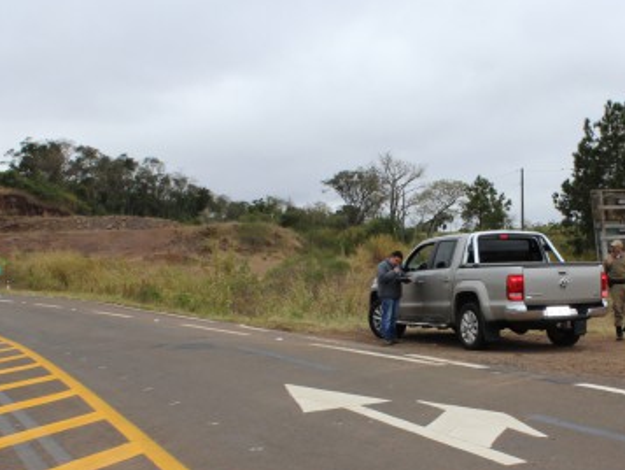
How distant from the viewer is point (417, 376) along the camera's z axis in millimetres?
10802

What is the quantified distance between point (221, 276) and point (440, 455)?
26.2 metres

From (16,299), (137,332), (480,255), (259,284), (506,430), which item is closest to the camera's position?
(506,430)

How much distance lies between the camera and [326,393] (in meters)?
9.69

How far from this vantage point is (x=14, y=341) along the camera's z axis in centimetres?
1905

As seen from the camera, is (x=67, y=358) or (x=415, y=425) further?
(x=67, y=358)

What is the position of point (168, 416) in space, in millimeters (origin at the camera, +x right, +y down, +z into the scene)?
(-1420, 1817, 8900)

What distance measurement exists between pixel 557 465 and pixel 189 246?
77075 mm

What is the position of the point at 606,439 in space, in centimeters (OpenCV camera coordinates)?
(236, 164, 674)

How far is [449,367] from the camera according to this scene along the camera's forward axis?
11.5 meters

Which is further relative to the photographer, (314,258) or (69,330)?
(314,258)

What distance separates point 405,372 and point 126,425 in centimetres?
392

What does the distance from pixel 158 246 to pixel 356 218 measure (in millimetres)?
18234

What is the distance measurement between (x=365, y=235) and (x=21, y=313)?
29789 mm

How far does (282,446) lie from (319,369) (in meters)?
4.72

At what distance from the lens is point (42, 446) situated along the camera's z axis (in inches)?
308

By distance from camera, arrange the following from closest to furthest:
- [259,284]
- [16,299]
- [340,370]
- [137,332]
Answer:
[340,370]
[137,332]
[259,284]
[16,299]

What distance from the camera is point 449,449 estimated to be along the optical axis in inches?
265

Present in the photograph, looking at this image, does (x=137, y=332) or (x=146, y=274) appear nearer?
(x=137, y=332)

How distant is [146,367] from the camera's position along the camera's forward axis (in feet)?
42.9

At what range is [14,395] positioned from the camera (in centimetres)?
1104

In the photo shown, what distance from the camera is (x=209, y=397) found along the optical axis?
9970mm

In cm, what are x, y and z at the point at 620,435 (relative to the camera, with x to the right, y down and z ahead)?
(251, 163, 683)
